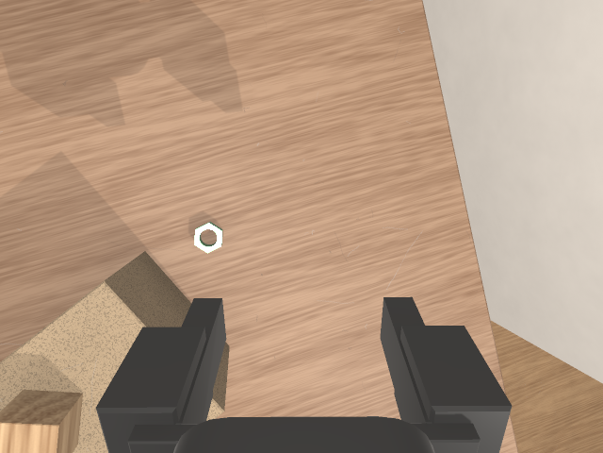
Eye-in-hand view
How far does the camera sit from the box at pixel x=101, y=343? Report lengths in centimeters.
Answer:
around 20.8cm
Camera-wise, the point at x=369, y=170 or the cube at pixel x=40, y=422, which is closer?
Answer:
the cube at pixel x=40, y=422
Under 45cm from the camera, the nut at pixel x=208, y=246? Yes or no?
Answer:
yes
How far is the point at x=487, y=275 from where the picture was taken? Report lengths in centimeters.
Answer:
around 74.4cm
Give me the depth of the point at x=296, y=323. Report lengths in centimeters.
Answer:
around 31.6cm
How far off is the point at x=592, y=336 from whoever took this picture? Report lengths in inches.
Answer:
around 20.9in
